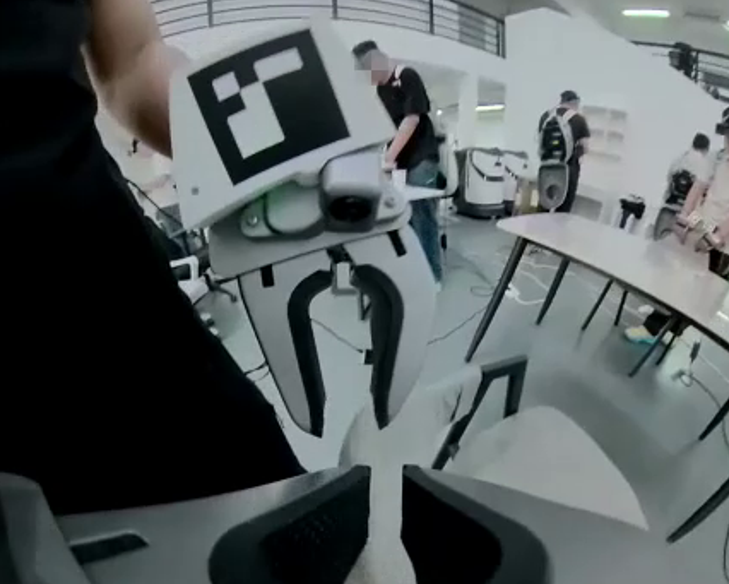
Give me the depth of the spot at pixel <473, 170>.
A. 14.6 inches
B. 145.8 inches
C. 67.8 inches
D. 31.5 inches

B.

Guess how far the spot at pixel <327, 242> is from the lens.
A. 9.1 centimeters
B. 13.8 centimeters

B.

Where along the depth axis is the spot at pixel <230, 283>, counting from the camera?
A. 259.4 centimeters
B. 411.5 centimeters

A.

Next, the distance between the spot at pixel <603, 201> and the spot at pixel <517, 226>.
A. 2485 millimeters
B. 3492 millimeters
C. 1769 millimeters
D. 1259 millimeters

B.

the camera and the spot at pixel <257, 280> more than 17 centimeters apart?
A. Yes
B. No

B.

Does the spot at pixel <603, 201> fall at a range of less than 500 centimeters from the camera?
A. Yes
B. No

A.

